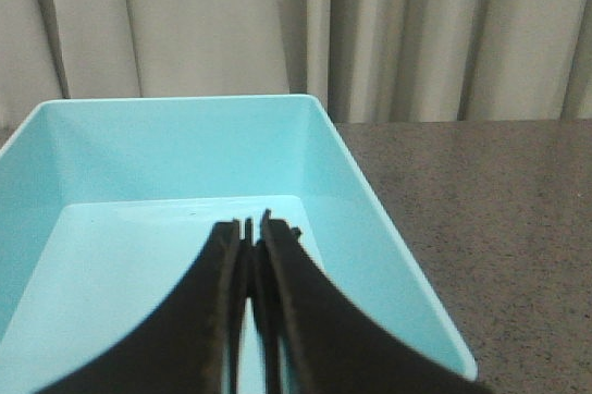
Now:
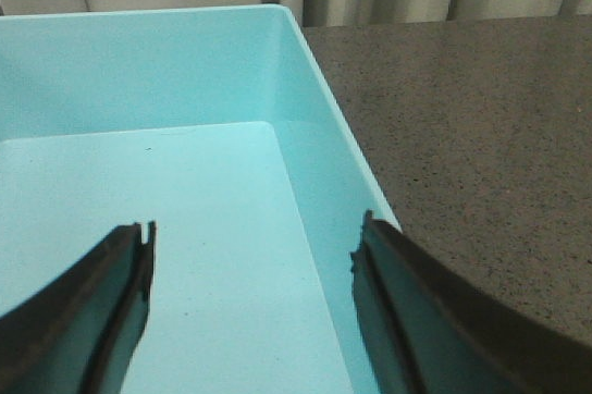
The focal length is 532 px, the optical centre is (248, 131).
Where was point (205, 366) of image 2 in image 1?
[242, 383]
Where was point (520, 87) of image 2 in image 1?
[524, 175]
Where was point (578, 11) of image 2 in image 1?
[579, 115]
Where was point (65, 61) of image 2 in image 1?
[129, 137]
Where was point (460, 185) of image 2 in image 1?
[469, 252]
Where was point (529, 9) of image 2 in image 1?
[532, 112]
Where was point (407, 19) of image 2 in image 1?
[421, 118]
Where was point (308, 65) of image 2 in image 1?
[331, 137]
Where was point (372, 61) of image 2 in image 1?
[389, 151]
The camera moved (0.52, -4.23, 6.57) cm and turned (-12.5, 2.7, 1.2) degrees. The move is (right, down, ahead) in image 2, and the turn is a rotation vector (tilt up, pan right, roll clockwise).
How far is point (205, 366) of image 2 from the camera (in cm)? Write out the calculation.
Match in image 1: (242, 383)
Lens distortion: small
With the camera's turn undone = (242, 383) rotated by (12.5, -2.7, -1.2) degrees = (222, 253)
Parallax in y = 253 - 366 = -113 px
Pixels from centre = 253 - 131 = 122 px
Depth = (focal length · move down - pixels from centre · move ahead) / parallax = (532 · (-4.23) - 122 · 6.57) / (-113) = (-2250.36 - 801.54) / (-113) = -3051.9 / (-113) = 27.0 cm
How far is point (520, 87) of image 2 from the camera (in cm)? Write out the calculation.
Match in image 1: (524, 175)
Lens distortion: small
With the camera's turn undone = (524, 175) rotated by (12.5, -2.7, -1.2) degrees = (494, 53)
Parallax in y = 53 - 87 = -34 px
Pixels from centre = 53 - 131 = -78 px
Depth = (focal length · move down - pixels from centre · move ahead) / parallax = (532 · (-4.23) - (-78) · 6.57) / (-34) = (-2250.36 - (-512.46)) / (-34) = -1737.9 / (-34) = 51.1 cm
